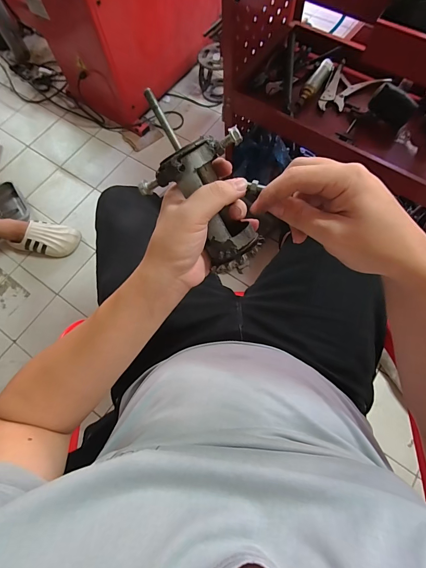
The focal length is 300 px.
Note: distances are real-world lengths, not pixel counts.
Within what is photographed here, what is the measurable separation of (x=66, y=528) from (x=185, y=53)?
1.503 meters

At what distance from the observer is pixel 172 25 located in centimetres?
110.7

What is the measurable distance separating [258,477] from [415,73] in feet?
3.314

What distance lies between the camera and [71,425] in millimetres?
311

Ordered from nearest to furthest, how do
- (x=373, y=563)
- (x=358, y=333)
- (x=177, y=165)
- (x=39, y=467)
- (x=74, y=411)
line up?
(x=373, y=563) < (x=177, y=165) < (x=39, y=467) < (x=74, y=411) < (x=358, y=333)

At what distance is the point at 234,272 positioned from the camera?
3.436 feet

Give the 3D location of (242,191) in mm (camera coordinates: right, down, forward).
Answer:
(24, -76, 249)

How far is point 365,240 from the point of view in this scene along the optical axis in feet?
0.696

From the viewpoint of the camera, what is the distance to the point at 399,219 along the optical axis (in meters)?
0.209

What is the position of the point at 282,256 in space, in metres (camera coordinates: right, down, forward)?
(0.121, -0.048, 0.532)

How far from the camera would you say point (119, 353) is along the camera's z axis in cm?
29.8

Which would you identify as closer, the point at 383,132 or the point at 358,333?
the point at 358,333

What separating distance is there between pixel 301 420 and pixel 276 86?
0.845 metres

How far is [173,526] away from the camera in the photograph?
0.178 meters

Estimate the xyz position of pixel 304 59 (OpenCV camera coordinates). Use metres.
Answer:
(0.257, -0.628, 0.836)

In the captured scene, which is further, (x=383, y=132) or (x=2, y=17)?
(x=2, y=17)

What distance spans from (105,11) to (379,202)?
1091 mm

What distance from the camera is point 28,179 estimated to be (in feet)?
3.889

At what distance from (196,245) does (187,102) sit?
126.0 centimetres

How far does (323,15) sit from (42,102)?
1.144m

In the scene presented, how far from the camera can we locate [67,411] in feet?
0.980

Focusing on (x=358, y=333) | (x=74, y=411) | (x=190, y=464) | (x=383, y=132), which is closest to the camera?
(x=190, y=464)

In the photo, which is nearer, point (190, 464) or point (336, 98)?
point (190, 464)
